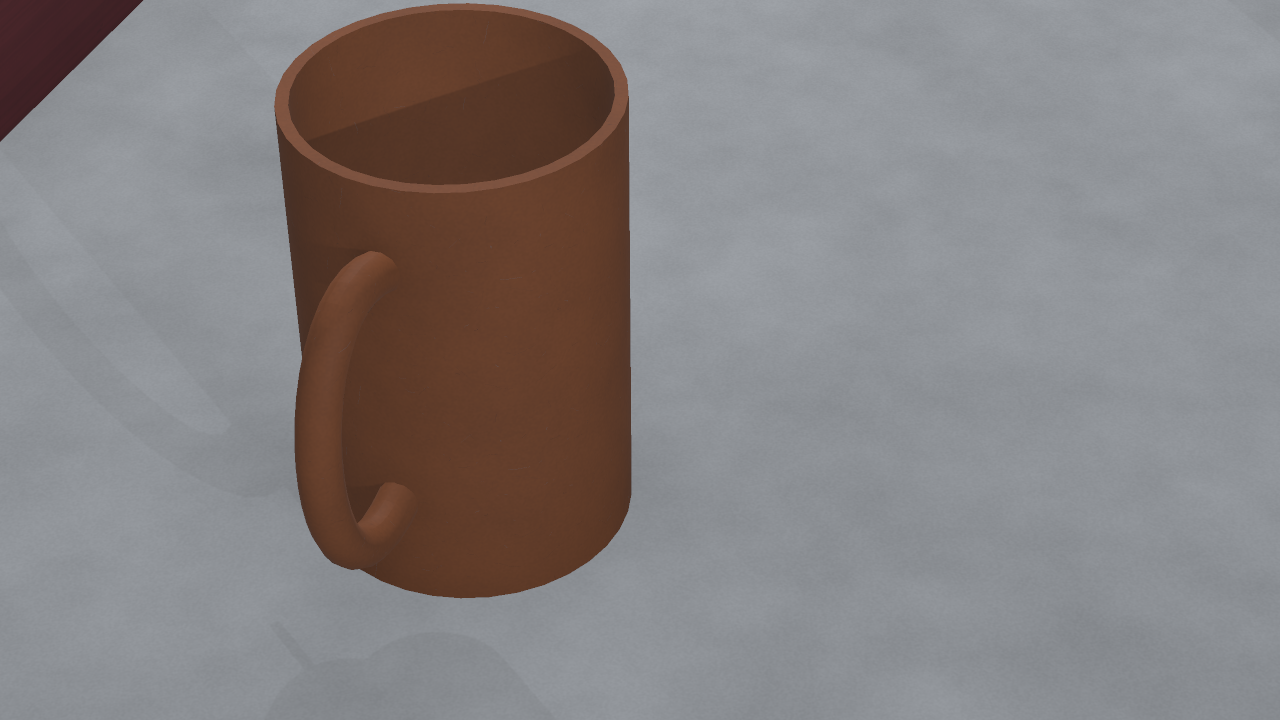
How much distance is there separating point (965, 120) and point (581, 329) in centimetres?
23.2

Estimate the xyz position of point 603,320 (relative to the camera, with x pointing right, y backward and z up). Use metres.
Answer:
(-0.008, -0.556, 0.009)

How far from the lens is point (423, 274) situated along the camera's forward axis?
1.726 feet

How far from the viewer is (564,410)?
55.9 centimetres

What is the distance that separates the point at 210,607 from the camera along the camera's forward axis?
0.582 m

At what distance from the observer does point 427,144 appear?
0.592 meters

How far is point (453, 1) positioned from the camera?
2.623 ft

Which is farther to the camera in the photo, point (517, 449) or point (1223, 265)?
point (1223, 265)

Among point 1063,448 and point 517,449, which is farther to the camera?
point 1063,448

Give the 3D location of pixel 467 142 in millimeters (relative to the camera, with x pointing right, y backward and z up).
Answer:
(-41, -593, 52)

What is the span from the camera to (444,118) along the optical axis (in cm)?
58.8

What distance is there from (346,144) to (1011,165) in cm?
22.9

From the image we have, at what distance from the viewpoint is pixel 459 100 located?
0.586 m

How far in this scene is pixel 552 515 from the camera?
57.6cm

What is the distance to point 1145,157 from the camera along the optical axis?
0.728m

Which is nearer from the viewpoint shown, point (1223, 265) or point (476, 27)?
point (476, 27)

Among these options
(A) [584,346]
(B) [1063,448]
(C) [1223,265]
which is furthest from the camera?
(C) [1223,265]

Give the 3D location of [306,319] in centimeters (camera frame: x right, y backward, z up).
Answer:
(-7.5, -55.8, 0.9)

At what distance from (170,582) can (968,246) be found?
24.2 cm

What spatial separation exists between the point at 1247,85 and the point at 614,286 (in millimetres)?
286

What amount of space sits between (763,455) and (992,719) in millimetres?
102

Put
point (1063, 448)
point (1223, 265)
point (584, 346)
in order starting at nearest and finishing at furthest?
1. point (584, 346)
2. point (1063, 448)
3. point (1223, 265)

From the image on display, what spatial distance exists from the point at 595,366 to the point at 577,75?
6.6 centimetres
